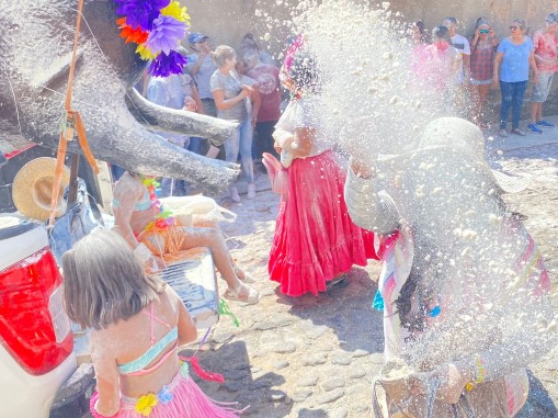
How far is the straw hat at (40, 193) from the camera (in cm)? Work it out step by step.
Edge pixels: (55, 158), (21, 214)
Physical size ≈ 27.9 cm
Size in pixels = √((55 - 21)² + (214 - 158)²) = 66 px
Focal length ≈ 590 px
Depth = focal length × physical size / size in pixels = 590 × 27.9 / 66 = 249.4 cm
